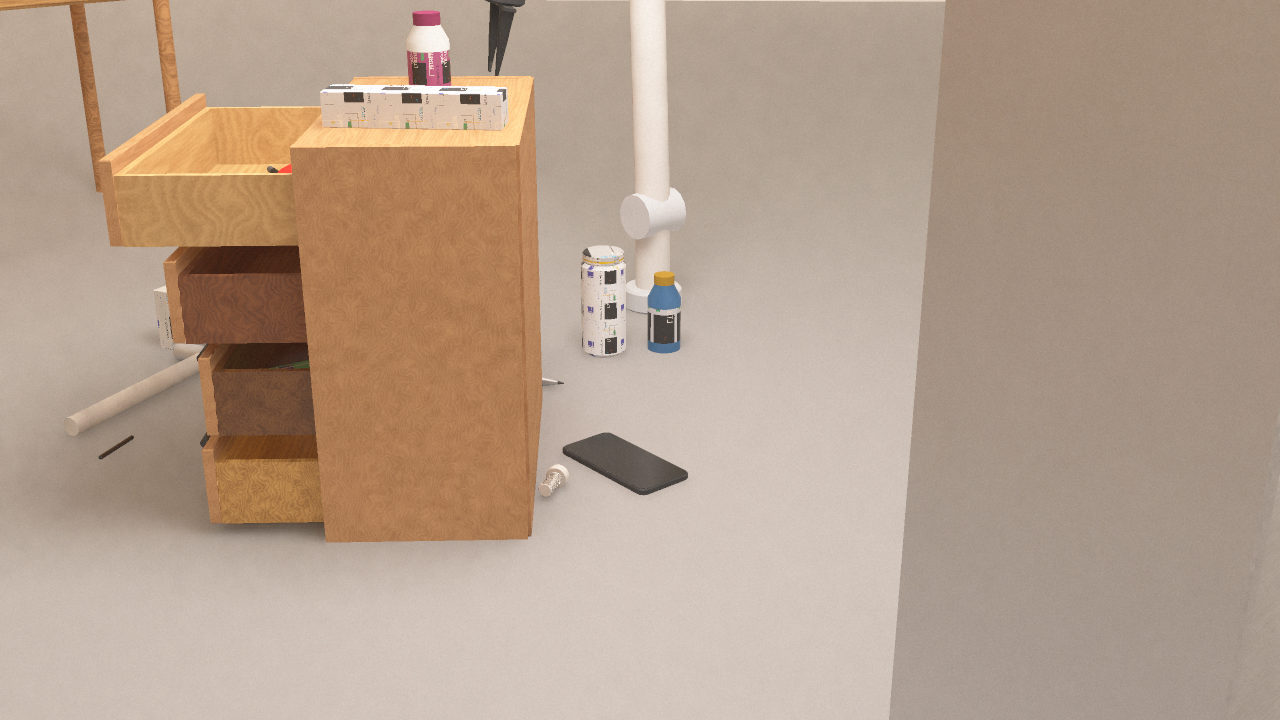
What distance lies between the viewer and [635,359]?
1.996 metres

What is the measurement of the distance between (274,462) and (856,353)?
900 mm

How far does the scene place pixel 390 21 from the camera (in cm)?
539.6

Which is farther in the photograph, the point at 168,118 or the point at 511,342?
the point at 168,118

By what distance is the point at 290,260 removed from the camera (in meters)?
1.685

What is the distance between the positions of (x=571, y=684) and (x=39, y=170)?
234.7cm

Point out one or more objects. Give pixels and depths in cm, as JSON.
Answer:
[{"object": "jar", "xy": [603, 301], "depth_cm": 196.5}, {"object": "hammer", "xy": [137, 391], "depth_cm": 182.8}]

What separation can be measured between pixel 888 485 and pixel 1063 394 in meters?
0.893

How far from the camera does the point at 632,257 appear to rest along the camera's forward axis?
97.06 inches

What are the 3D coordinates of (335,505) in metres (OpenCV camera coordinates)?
(-0.324, 0.155, 1.472)

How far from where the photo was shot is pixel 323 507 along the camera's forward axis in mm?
1472

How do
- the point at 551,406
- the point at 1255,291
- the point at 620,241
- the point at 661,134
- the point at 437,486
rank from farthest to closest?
the point at 620,241 → the point at 661,134 → the point at 551,406 → the point at 437,486 → the point at 1255,291

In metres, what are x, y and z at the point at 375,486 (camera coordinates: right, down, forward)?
(-0.281, 0.134, 1.465)

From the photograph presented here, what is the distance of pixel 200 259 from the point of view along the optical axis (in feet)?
4.765

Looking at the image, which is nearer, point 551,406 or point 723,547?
point 723,547

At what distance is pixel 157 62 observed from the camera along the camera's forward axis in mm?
4468

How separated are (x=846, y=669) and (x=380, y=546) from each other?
1.708 feet

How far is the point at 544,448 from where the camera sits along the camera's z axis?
1.712 meters
